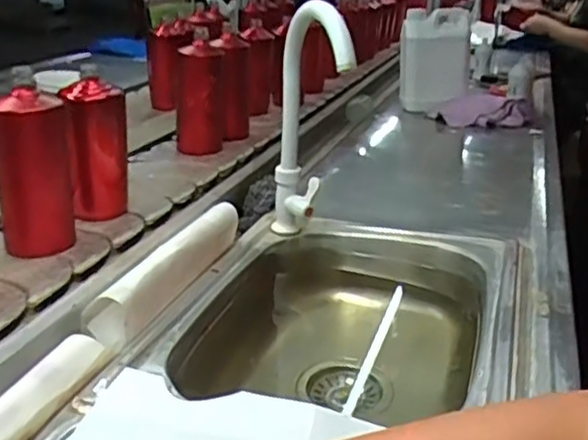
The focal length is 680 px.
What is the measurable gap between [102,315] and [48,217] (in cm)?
19.7

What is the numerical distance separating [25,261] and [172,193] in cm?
27.8

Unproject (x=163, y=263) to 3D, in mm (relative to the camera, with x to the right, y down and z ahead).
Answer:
(-143, 48, 750)

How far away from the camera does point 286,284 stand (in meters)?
0.96

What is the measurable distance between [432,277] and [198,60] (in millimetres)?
585

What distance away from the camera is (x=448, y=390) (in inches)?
28.58

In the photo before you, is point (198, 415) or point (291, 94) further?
point (291, 94)

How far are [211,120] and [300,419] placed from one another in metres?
0.82

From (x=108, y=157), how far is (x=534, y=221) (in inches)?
23.68

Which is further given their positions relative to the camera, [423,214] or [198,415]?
[423,214]

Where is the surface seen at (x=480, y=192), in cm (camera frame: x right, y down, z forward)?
(29.8, -4.4, 109.0)

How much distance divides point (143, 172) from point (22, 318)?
476mm

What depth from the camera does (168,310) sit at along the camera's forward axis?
2.387ft

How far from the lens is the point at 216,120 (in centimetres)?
125.6

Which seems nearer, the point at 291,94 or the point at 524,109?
the point at 291,94

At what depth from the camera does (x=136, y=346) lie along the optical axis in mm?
667

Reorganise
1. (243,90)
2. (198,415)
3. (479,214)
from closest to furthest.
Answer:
1. (198,415)
2. (479,214)
3. (243,90)

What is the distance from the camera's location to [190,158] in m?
1.20

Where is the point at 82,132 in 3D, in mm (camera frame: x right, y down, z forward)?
(-274, -114, 886)

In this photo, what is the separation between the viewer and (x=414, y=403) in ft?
2.38

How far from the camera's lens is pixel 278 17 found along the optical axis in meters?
2.44

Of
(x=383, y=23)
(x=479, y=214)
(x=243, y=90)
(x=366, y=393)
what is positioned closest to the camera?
(x=366, y=393)

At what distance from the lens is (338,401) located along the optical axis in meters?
0.73
